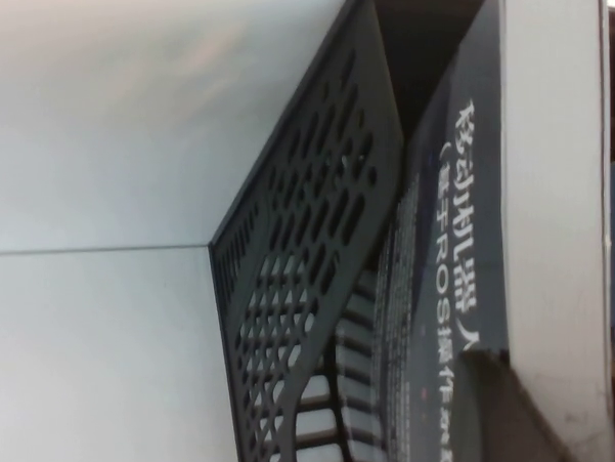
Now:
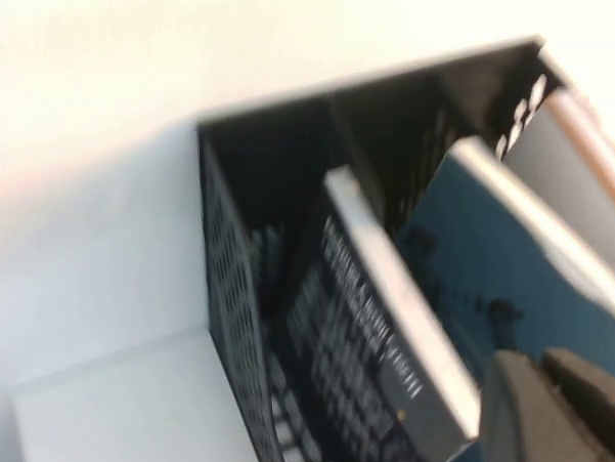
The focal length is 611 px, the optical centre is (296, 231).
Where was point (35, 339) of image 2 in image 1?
[0, 211]
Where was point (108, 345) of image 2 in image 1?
[84, 242]
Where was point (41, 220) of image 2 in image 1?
[78, 56]
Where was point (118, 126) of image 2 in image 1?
out of view
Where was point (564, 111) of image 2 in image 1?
out of view
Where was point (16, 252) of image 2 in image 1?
[25, 90]
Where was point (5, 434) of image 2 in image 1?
out of view
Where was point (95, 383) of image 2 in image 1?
[53, 282]
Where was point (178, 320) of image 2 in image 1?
[176, 236]
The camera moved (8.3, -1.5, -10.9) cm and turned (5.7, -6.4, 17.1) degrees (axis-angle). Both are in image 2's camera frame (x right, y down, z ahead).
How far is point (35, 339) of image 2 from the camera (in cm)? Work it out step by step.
Same point in image 1: (0, 211)
Lens distortion: small
With the camera's turn undone = (0, 211) rotated by (-5.7, 6.4, -17.1) degrees = (93, 345)
Parallax in x = 93 − 35 = 58 px
Pixels from centre = 93 − 296 = -203 px
Depth = (focal length × move right − pixels from centre × move ahead) ÷ parallax = (611 × 8.3 − (-203) × (-10.9)) ÷ 58 = (5071.3 − 2212.7) ÷ 58 = 2858.6 ÷ 58 = 49.3 cm
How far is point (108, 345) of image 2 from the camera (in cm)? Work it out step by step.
Same point in image 1: (84, 242)
Lens distortion: small
With the camera's turn undone = (84, 242) rotated by (-5.7, 6.4, -17.1) degrees = (176, 352)
Parallax in x = 176 − 108 = 68 px
Pixels from centre = 176 − 296 = -120 px
Depth = (focal length × move right − pixels from centre × move ahead) ÷ parallax = (611 × 8.3 − (-120) × (-10.9)) ÷ 68 = (5071.3 − 1308) ÷ 68 = 3763.3 ÷ 68 = 55.3 cm
